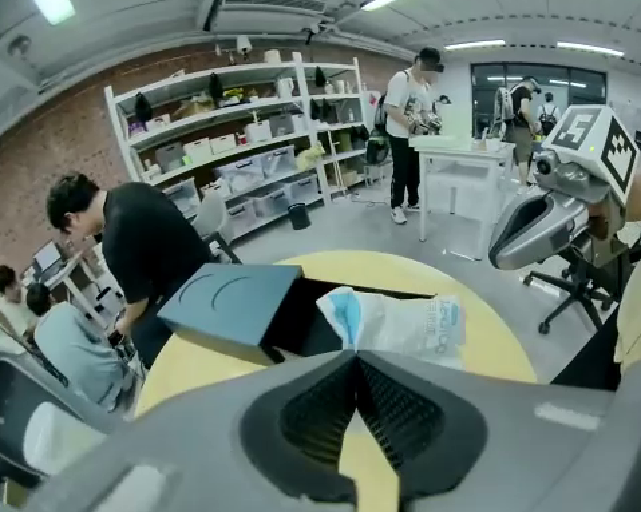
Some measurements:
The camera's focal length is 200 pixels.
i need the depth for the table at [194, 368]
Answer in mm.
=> It's 285 millimetres away.
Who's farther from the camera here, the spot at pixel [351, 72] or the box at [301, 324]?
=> Probably the spot at pixel [351, 72].
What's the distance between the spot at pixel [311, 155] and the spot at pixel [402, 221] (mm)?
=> Estimated: 1367 millimetres.
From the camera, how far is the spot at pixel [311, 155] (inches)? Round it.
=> About 92 inches from the camera.
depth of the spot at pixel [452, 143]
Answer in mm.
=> The depth is 1033 millimetres.
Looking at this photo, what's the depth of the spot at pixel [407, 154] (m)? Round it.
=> 1.69 metres, roughly.
